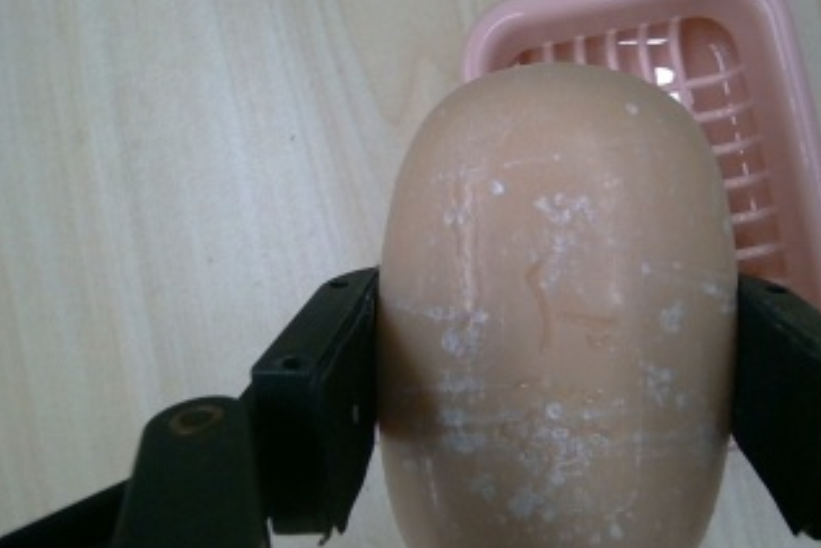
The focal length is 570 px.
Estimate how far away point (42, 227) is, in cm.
17.4
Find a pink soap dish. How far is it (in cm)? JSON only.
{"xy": [682, 24], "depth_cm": 14.1}
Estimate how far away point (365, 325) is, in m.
0.078
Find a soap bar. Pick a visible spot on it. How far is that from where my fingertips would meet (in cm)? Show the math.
Where the fingertips would meet: pixel (537, 308), depth: about 11.2 cm
Soap bar: pixel (557, 333), depth: about 6.7 cm
Ahead = object depth - fingertip depth = 6.7 - 11.2 = -4.5 cm
Right of the fingertips: about -0.1 cm
Down from the fingertips: about 0.0 cm
Straight-line distance = sqrt(ahead^2 + right^2 + down^2) = sqrt((-4.5)^2 + (-0.1)^2 + 0.0^2) = 4.5 cm
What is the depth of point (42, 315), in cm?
17.3
